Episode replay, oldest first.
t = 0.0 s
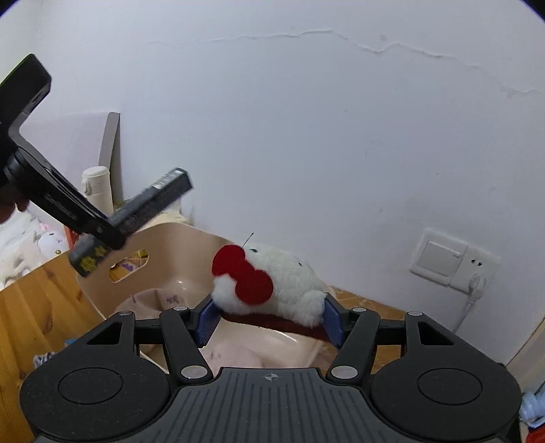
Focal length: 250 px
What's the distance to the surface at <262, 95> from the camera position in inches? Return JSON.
{"value_in": 15.4}
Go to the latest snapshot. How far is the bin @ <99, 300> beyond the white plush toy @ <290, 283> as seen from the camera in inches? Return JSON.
{"value_in": 6.3}
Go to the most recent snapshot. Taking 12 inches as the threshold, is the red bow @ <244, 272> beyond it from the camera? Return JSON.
{"value": false}
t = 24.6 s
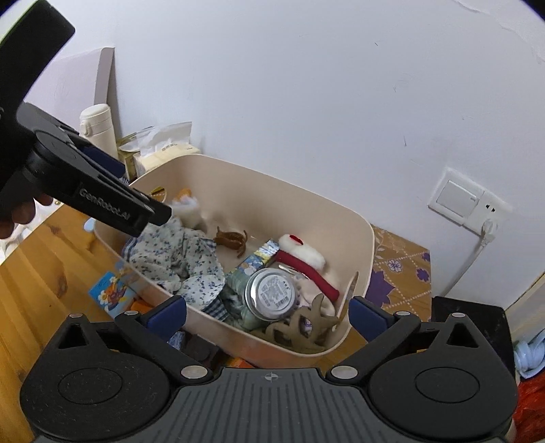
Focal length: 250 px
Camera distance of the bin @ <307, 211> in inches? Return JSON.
{"value_in": 13.1}
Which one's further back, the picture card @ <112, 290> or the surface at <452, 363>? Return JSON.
{"value": "picture card @ <112, 290>"}
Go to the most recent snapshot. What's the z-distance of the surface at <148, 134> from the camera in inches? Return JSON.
{"value_in": 16.0}
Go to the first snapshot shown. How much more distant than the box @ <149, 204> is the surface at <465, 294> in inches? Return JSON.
{"value_in": 5.3}
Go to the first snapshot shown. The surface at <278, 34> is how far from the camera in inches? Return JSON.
{"value_in": 13.2}
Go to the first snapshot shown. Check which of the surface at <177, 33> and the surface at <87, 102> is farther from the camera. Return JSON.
{"value": "surface at <87, 102>"}
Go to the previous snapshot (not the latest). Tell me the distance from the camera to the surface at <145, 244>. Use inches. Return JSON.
{"value_in": 14.2}
